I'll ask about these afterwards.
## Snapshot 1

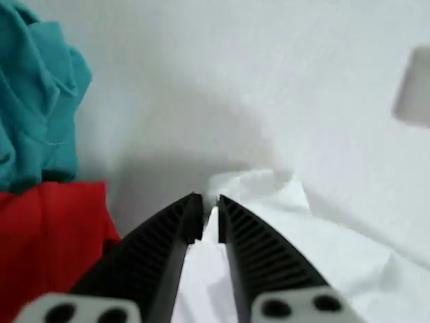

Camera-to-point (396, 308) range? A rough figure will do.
21 cm
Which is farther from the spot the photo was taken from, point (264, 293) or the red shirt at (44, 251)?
the red shirt at (44, 251)
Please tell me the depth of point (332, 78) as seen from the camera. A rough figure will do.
20 cm
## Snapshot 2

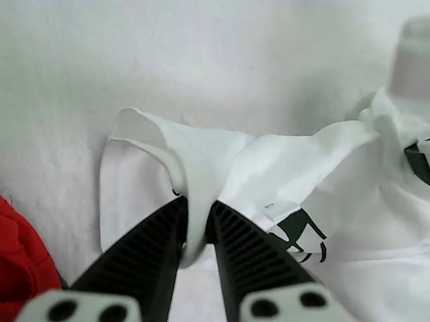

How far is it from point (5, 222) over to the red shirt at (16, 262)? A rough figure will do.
3 cm
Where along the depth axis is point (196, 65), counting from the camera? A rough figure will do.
24 cm
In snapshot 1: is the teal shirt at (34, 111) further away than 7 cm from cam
yes
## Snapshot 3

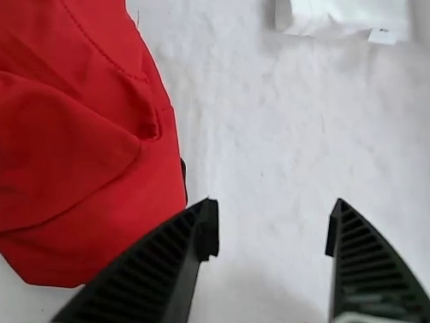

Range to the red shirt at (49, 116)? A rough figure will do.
19 cm
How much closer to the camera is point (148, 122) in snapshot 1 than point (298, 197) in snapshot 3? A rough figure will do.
6 cm
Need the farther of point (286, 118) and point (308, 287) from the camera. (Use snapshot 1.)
point (286, 118)
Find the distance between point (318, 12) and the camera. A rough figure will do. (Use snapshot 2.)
24 cm
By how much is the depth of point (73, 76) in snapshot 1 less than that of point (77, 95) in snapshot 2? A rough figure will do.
9 cm
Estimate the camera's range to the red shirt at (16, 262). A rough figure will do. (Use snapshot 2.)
22 cm
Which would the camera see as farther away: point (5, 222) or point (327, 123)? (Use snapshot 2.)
point (327, 123)
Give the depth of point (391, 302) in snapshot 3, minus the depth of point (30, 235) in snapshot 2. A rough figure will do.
-15 cm
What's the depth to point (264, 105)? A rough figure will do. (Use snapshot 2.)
25 cm
